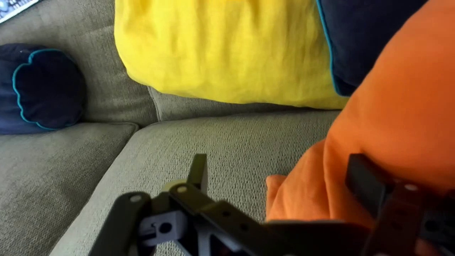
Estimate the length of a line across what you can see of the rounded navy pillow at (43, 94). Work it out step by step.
True span: about 16.2 cm
Edges: (43, 46), (43, 131)
Span in pixels = 131 - 46 = 85 px
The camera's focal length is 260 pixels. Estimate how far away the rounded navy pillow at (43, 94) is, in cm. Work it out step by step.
Distance from the camera = focal length * true span / span in pixels = 260 * 16.2 / 85 = 49.6 cm
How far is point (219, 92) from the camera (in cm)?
36.5
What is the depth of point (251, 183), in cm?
28.3
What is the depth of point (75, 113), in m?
0.545
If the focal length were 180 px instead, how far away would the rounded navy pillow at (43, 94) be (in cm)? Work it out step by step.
Distance from the camera = focal length * true span / span in pixels = 180 * 16.2 / 85 = 34.3 cm
